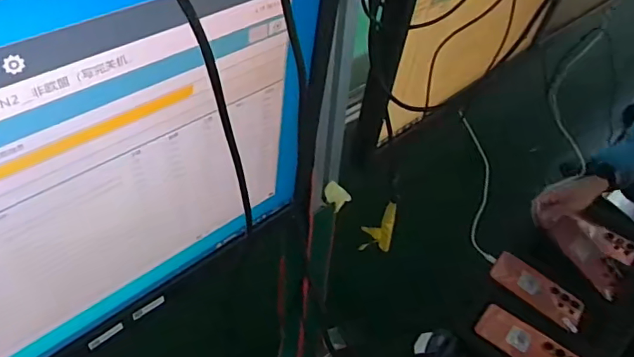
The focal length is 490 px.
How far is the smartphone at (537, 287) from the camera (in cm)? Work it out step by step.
Opposite edges: (494, 262), (580, 320)
Physical span parallel to the image plane ~ 18.1 cm
Span in pixels = sqrt((580 - 494)**2 + (320 - 262)**2) = 104 px
Distance from the camera = focal length * physical span / span in pixels = 490 * 18.1 / 104 = 85.3 cm
